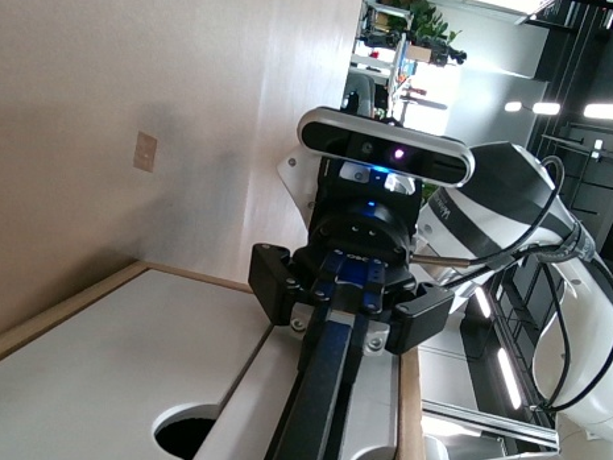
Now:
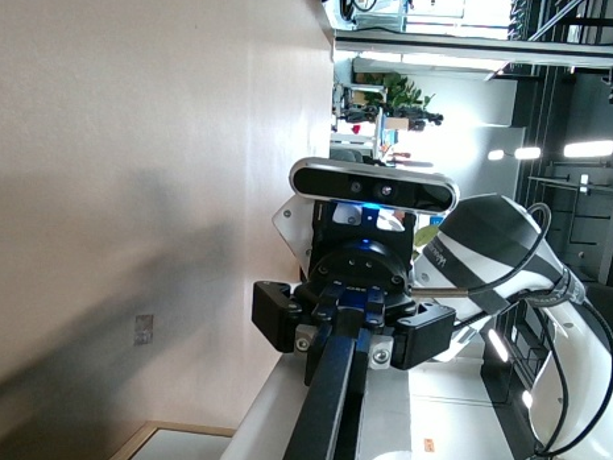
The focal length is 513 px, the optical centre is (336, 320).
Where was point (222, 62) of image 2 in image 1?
out of view
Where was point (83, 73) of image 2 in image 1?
out of view
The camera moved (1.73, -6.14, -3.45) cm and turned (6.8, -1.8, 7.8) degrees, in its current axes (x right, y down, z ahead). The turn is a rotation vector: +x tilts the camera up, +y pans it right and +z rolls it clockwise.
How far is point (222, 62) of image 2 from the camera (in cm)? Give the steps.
In image 1: out of view, so can't triangulate
Estimated depth ~ 50.6 cm
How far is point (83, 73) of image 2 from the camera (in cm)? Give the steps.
In image 1: out of view, so can't triangulate
Estimated depth ~ 28.8 cm
